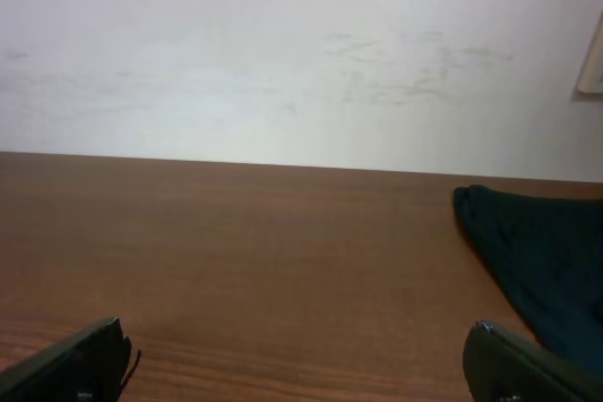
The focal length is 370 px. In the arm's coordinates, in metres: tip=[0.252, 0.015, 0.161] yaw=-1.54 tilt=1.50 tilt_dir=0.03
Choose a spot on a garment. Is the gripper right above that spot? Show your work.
Garment: at (568, 250)
Going straight down, the gripper lands: below the picture
Offset right in the picture ≈ 0.299 m
Offset up in the picture ≈ 0.262 m
Picture right, in the arm's axes = (cos(yaw), sin(yaw)) = (cos(-1.54), sin(-1.54)) = (0.031, -1.000)
Picture up, in the arm's axes = (-sin(yaw), cos(yaw)) = (1.000, 0.031)
Move = offset right × picture right + offset up × picture up = 0.299 × (0.031, -1.000) + 0.262 × (1.000, 0.031) = (0.271, -0.291) m
Target = tip + move = (0.252, 0.015) + (0.271, -0.291) = (0.523, -0.276) m
Distance to move = √(0.271² + (-0.291)²) = 0.398 m
Lined up (within 0.02 m)? 0.398 ≥ 0.02, so no
